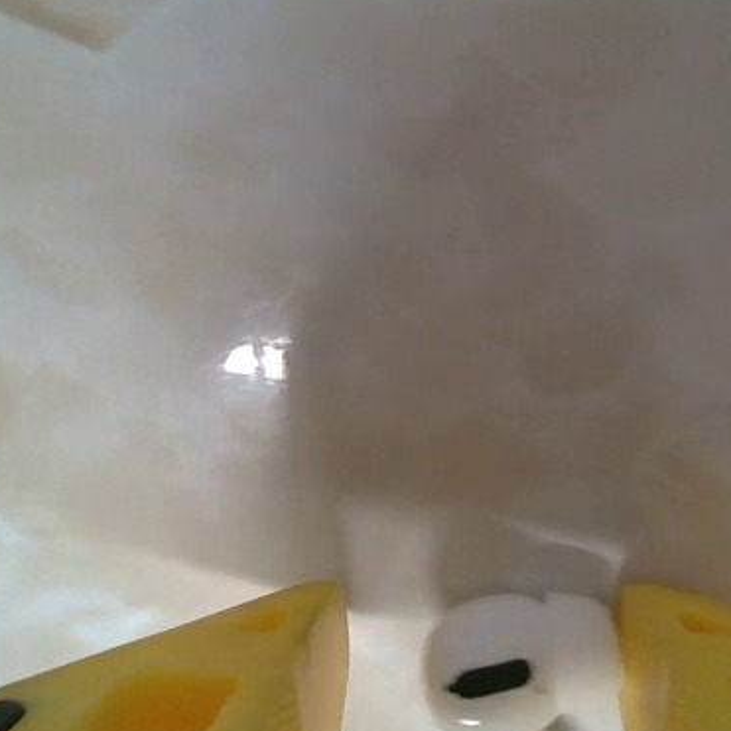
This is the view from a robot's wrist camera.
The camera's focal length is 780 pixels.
- jaw tip to the small white plastic earbud distance: 0.008 m
